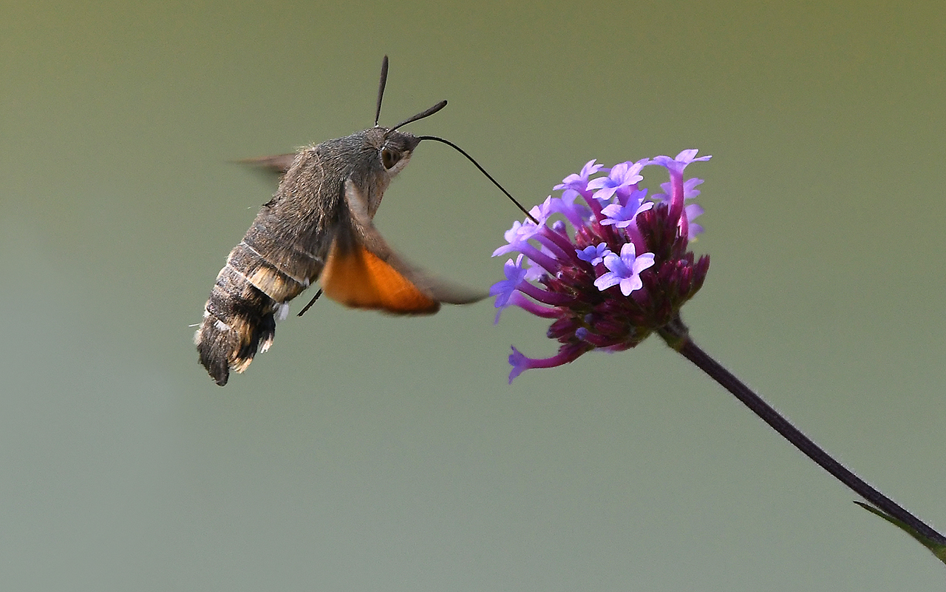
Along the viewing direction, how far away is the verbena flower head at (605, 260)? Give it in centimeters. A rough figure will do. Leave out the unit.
12
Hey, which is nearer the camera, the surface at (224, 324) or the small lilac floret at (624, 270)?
small lilac floret at (624, 270)
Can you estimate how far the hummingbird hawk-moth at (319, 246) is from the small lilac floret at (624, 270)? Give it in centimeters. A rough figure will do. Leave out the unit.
4
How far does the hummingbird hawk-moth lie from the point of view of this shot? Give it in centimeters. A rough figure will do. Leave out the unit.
14
